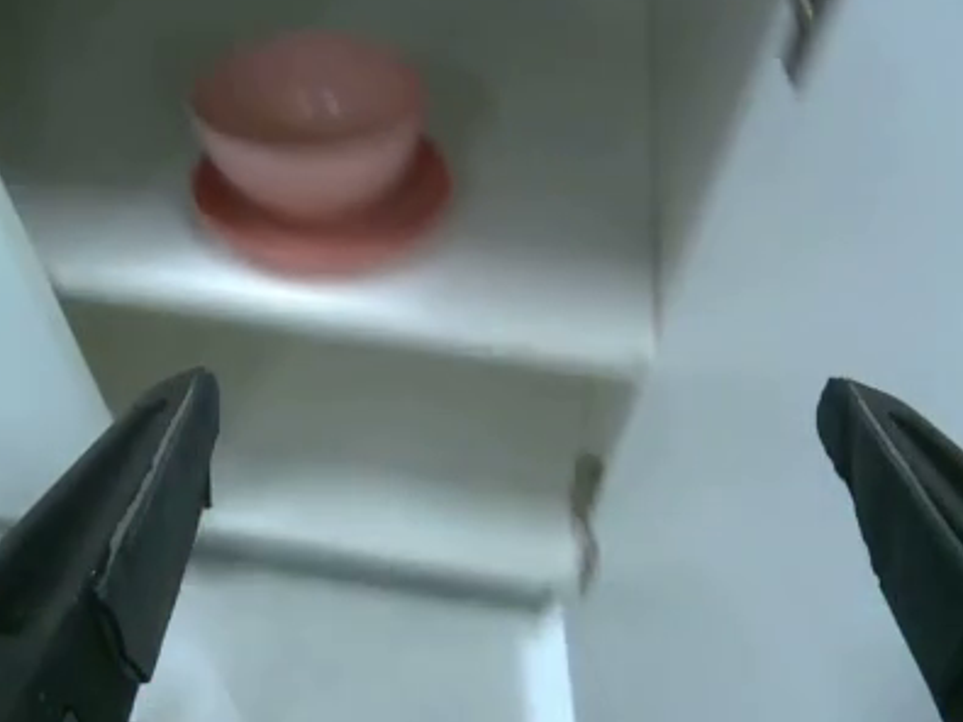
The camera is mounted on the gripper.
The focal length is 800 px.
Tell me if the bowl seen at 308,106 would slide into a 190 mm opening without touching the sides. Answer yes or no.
yes

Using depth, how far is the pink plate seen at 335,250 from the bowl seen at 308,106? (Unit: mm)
They're about 122 mm apart.

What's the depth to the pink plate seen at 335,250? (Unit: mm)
Looks like 504 mm.

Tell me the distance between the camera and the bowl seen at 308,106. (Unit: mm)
Estimated at 549 mm.

